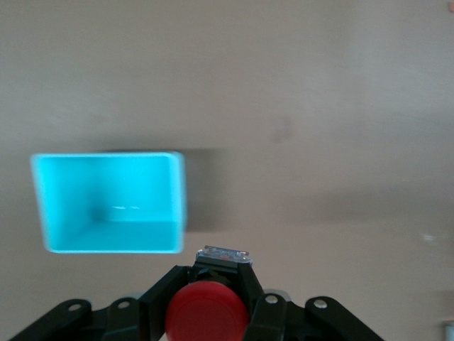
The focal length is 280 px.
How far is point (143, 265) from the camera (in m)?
0.379
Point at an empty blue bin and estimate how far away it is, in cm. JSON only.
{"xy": [107, 207], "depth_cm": 36.3}
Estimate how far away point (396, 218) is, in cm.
35.8
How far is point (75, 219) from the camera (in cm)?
32.6
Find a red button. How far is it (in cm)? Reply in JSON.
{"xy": [208, 310], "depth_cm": 11.6}
